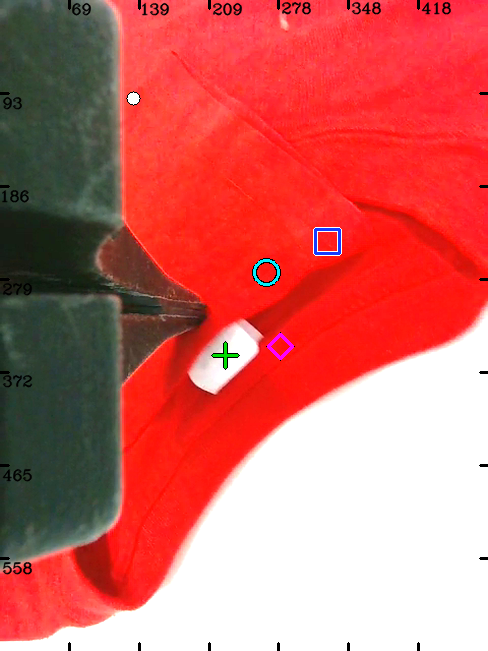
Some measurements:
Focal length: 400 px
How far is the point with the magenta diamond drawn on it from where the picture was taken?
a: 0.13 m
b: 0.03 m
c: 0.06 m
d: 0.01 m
a
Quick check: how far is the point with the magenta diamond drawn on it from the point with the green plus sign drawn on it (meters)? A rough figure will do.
0.02 m
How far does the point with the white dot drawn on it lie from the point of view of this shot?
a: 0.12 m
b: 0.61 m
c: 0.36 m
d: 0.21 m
d
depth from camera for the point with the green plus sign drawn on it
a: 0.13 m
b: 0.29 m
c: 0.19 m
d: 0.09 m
a
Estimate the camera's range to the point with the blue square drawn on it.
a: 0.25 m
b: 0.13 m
b
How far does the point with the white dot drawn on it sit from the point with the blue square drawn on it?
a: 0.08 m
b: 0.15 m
b
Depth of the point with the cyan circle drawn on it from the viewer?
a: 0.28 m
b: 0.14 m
b
